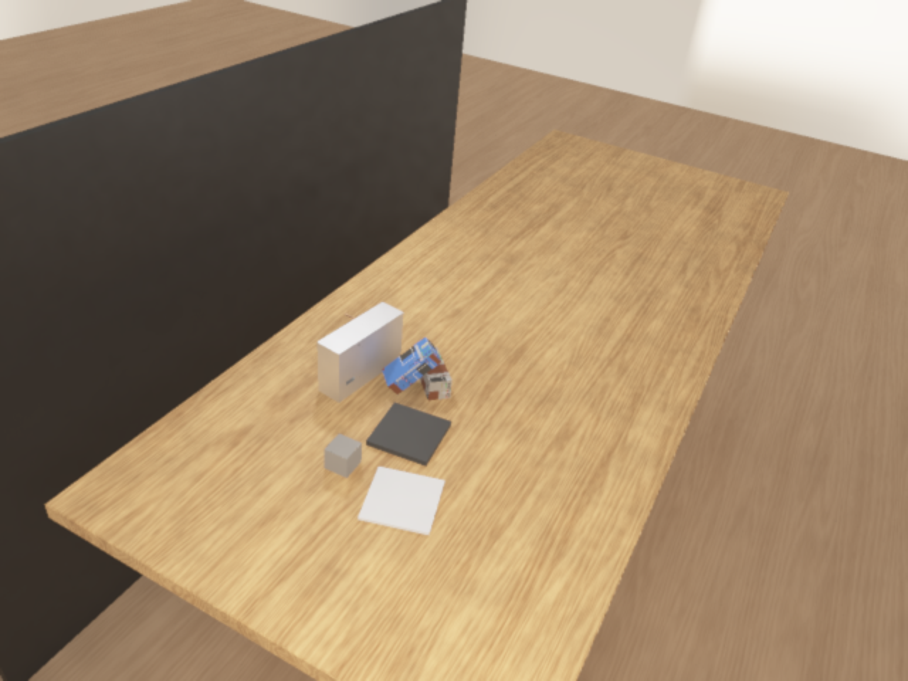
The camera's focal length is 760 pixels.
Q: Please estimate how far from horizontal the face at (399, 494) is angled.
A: 0°.
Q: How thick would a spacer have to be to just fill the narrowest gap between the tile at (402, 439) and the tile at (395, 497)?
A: 0.9 inches.
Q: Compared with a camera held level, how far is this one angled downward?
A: 36°.
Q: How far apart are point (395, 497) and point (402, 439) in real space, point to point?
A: 4.5 inches.
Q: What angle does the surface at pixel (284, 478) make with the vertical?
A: 90°.
